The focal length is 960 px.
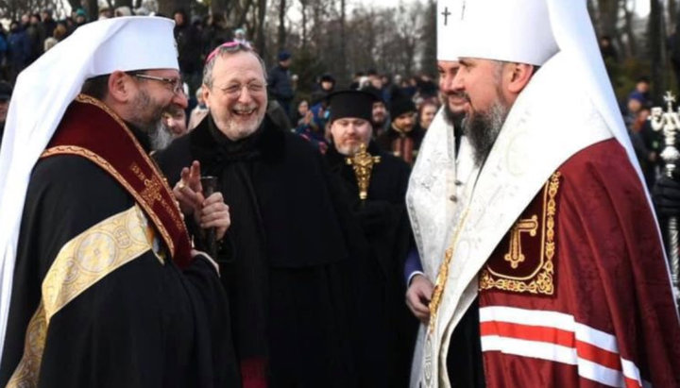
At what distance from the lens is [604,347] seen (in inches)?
121

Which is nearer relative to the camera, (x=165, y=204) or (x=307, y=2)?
(x=165, y=204)

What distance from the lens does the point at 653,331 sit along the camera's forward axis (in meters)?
3.04

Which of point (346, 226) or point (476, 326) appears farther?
point (346, 226)

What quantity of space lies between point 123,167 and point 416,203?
67.0 inches

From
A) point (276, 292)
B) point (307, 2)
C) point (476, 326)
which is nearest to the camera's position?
point (476, 326)

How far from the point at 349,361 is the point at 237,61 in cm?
173

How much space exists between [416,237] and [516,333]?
152 centimetres

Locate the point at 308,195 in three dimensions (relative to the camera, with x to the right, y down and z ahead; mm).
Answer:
(-170, 10, 5172)

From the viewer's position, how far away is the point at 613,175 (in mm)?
3104

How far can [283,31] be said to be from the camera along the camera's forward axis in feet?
106

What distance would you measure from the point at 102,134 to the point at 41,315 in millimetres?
705

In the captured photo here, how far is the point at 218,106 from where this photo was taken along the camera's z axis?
198 inches

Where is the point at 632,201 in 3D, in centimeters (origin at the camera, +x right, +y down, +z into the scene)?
(94, 2, 309)

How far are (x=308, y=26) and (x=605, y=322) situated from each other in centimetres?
4340

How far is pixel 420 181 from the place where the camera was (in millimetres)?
4844

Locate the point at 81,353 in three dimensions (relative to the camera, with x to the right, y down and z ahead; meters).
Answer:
(-0.90, 0.55, 3.33)

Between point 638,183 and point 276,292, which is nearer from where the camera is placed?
point 638,183

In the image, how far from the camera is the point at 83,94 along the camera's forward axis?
3.74 m

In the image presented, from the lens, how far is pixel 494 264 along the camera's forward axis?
3.41 meters

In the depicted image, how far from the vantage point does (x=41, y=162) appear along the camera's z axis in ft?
11.4

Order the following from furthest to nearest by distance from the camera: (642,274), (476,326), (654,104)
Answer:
(654,104), (476,326), (642,274)

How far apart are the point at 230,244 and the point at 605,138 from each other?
7.04ft
